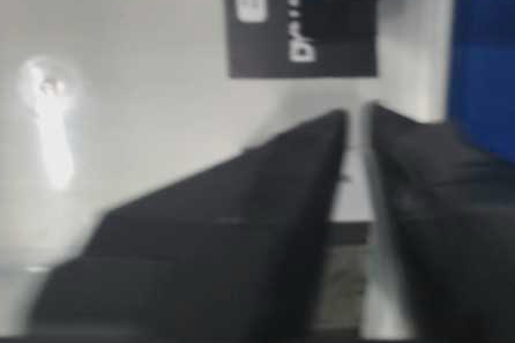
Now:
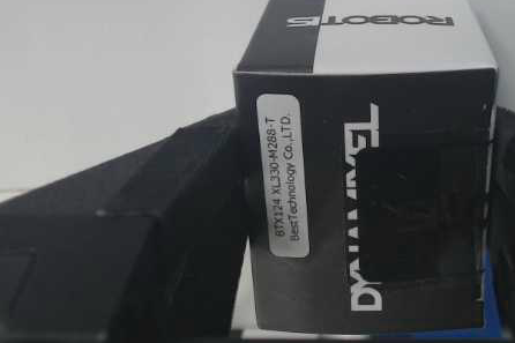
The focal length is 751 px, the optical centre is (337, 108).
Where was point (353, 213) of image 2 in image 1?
moved
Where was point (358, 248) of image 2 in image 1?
moved
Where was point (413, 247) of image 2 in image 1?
moved
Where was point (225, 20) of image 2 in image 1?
out of view
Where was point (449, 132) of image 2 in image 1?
moved
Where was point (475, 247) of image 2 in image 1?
moved
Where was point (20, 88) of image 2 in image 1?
out of view
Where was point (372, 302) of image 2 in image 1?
moved
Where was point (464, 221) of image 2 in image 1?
moved
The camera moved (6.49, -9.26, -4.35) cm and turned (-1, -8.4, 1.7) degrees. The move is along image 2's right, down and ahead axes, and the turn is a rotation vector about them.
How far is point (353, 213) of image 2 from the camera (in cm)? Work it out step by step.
Match in image 1: it moved, so can't triangulate
Depth ~ 13.9 cm
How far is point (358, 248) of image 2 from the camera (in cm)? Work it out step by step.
Match in image 1: it moved, so can't triangulate
Depth ~ 14.2 cm
